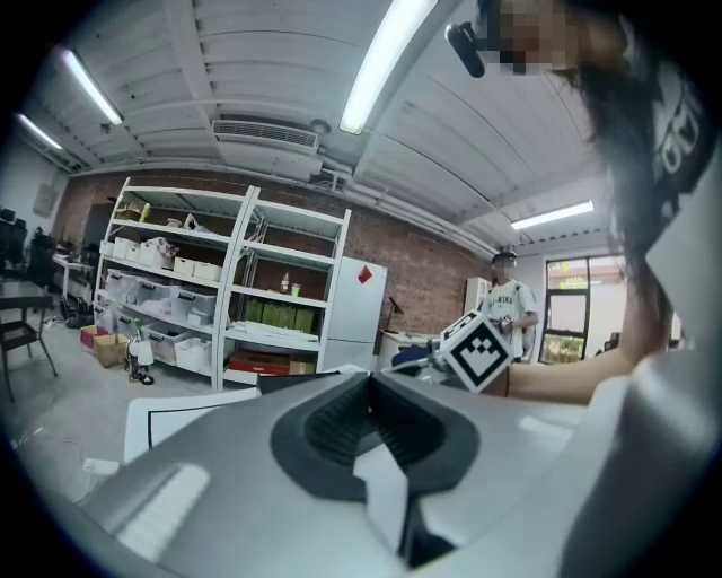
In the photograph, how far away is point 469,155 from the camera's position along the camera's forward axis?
1.496 meters

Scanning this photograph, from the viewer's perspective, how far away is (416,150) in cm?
166.0

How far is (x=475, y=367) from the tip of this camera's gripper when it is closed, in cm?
12.1

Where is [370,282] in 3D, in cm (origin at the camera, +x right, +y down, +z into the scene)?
(6.0, -5.9, 180.7)

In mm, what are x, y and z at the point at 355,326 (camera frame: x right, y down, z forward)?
(-94, 403, 1745)

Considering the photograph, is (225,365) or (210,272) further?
(225,365)

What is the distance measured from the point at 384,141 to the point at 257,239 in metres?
1.936

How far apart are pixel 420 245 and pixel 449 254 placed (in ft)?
2.380

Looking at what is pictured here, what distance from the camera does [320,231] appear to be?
2.083 meters

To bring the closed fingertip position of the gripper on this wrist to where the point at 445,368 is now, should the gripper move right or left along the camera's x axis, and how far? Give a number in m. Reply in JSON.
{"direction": "right", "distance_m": 0.088}

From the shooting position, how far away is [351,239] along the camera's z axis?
2414 millimetres

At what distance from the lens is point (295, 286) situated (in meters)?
1.609

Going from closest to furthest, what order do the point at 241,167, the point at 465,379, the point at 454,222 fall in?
1. the point at 465,379
2. the point at 241,167
3. the point at 454,222

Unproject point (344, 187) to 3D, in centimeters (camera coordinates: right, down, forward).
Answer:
(-27.7, -137.0, 211.5)

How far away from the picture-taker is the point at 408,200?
104.90 inches

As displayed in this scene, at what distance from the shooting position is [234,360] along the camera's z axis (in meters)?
1.426

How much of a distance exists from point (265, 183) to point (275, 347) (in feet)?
7.447

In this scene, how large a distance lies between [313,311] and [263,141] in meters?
2.069

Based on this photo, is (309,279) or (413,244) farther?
(413,244)

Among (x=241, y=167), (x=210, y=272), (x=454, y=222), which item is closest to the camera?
(x=210, y=272)

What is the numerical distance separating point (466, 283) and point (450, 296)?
1.767ft

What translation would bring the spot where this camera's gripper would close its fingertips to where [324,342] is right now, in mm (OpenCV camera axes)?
(-400, 472, 1465)

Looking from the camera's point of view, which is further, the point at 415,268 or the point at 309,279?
the point at 415,268

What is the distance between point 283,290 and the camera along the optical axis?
1.582 m

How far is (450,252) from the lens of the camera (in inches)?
121.05

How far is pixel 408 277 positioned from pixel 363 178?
170.5cm

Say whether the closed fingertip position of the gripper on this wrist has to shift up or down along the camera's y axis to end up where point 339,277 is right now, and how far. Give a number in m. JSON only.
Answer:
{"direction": "up", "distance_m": 0.166}
